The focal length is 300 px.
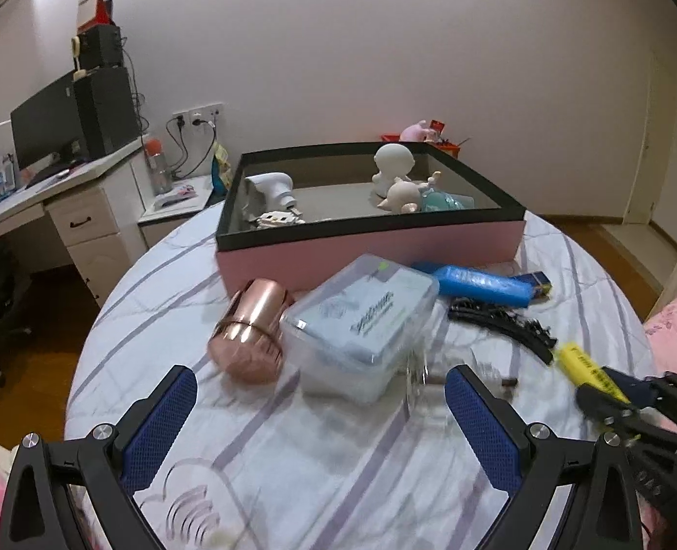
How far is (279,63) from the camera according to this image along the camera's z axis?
106.3cm

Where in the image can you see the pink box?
(376, 248)

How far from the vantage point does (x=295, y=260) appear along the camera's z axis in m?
0.225

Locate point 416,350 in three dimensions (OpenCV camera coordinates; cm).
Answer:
(5.0, 4.7, 18.2)

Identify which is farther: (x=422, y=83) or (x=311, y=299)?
(x=422, y=83)

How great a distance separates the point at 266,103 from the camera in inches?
45.95

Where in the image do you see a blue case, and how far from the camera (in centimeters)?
(481, 284), 21.0 centimeters

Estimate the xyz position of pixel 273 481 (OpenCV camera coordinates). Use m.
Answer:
(-0.031, 0.104, 0.123)

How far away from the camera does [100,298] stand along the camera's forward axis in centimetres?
99.0

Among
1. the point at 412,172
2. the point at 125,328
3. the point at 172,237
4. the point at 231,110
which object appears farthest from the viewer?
the point at 231,110

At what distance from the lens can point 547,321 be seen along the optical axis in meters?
0.204

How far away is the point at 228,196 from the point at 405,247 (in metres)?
0.169

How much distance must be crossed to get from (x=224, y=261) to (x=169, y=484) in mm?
160

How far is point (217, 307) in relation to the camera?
225 mm

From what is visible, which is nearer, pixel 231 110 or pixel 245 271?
pixel 245 271

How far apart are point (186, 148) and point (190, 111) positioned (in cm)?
18.3

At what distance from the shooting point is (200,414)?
0.496ft

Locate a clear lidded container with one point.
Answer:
[365, 321]

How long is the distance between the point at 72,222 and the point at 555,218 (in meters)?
2.890

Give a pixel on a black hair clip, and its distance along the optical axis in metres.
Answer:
(501,326), 0.199 metres

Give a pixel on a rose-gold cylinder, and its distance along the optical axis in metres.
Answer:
(250, 340), 0.155 metres

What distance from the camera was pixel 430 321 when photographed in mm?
214
